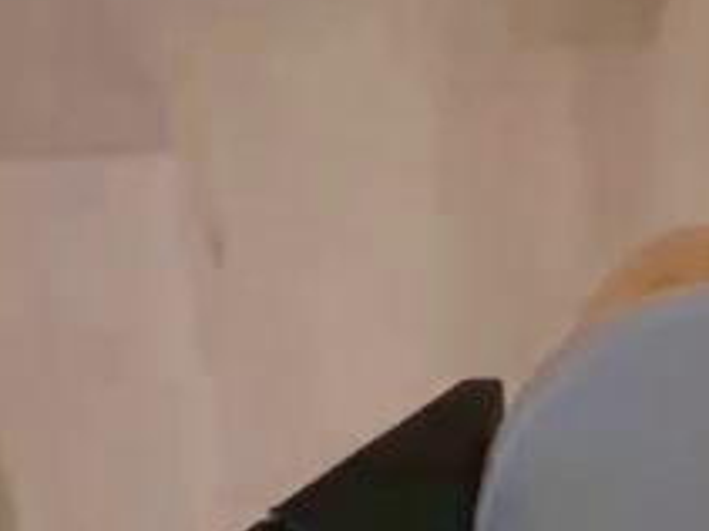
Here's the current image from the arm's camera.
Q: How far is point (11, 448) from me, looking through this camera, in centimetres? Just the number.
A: 23.8
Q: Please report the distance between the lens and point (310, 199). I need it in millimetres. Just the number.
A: 217
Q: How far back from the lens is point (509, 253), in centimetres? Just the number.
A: 22.2
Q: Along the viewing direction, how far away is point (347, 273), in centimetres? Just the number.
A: 22.3
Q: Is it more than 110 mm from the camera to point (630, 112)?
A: yes
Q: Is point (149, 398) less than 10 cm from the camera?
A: no
